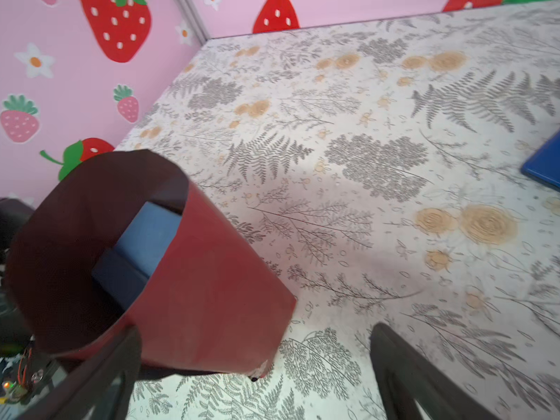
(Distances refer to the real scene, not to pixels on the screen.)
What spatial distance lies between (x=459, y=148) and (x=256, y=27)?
1.947 feet

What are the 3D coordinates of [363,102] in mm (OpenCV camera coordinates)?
(123, -153, 369)

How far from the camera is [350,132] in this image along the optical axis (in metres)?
0.350

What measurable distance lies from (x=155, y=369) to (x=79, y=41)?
72.4 cm

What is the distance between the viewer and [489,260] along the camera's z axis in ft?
0.754

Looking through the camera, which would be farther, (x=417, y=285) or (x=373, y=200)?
(x=373, y=200)

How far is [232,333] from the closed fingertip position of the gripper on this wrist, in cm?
7.3

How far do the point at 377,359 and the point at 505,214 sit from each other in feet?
0.765

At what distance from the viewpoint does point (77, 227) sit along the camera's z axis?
17.6cm

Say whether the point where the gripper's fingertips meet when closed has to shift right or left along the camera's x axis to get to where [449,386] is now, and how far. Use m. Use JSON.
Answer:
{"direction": "right", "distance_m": 0.056}

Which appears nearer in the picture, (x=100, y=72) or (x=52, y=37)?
(x=52, y=37)

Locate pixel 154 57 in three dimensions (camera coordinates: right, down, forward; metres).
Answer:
(-0.371, -0.420, 0.645)

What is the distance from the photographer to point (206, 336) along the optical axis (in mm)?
134

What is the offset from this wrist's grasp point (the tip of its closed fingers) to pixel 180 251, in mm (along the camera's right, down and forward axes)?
(-34, -31, 7)

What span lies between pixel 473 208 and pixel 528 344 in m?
0.110

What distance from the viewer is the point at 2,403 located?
29.1 centimetres

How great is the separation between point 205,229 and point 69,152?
26.75 inches

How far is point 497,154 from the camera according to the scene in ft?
0.892

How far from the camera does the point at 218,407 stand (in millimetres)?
235

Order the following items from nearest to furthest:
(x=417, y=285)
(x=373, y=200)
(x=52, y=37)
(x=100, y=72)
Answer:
(x=417, y=285) → (x=373, y=200) → (x=52, y=37) → (x=100, y=72)

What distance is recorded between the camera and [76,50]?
0.502 metres

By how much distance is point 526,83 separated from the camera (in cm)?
30.2

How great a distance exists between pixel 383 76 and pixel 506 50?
0.141m

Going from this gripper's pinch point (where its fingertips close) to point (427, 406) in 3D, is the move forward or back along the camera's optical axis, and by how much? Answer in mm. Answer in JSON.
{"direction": "back", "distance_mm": 25}

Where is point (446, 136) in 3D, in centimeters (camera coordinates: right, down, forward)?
(19.5, -8.2, 30.0)

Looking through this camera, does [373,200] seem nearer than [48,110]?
Yes

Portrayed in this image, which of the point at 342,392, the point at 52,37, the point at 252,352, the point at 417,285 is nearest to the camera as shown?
the point at 252,352
